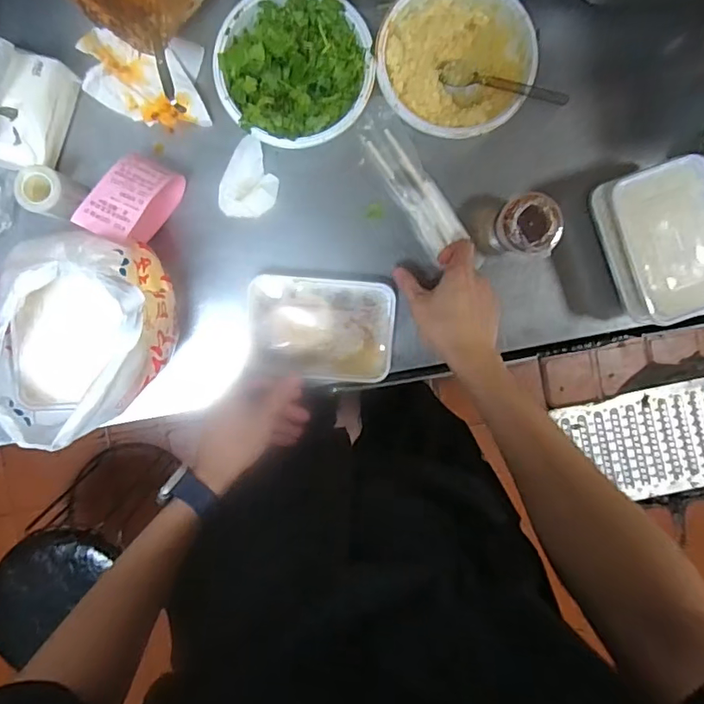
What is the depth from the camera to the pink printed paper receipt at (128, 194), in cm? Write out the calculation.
Edge pixels: (157, 163), (102, 237)
True size parallel to the image plane ≈ 9.9 cm
Apparent size = √((157 - 102)² + (237 - 163)²) = 92 px
Focal length ≈ 520 px
Depth = focal length · true size / apparent size = 520 · 9.9 / 92 = 56.0 cm
